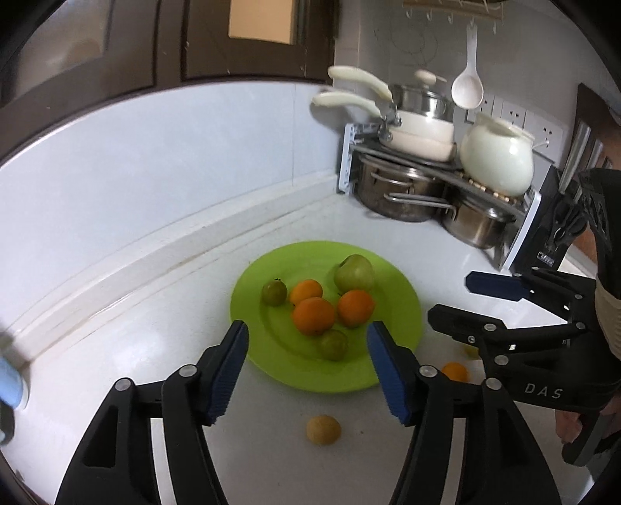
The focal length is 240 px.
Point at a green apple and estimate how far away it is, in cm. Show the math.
Position in the image: (354, 274)
Edges: (334, 276), (373, 271)
Span in pixels = sqrt((373 - 334)**2 + (276 - 271)**2) = 39 px
Actual span ~ 4.7 cm
Depth = focal length * actual span / span in pixels = 240 * 4.7 / 39 = 28.9 cm
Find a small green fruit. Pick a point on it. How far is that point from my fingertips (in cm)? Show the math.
Where the fingertips would meet: pixel (307, 326), depth ~ 13.1 cm
Small green fruit: pixel (274, 291), depth ~ 26.5 cm
Forward = object depth - fingertip depth = 26.5 - 13.1 = 13.4 cm
Right of the fingertips ~ -3.7 cm
Down from the fingertips ~ -0.4 cm
Straight-line distance = sqrt(forward**2 + right**2 + down**2) = sqrt(13.4**2 + (-3.7)**2 + (-0.4)**2) = 13.9 cm
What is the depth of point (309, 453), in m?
0.154
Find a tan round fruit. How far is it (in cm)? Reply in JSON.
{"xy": [322, 430], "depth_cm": 15.4}
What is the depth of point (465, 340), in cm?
11.2
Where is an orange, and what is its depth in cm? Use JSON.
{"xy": [356, 305], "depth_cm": 23.7}
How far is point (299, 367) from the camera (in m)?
0.206
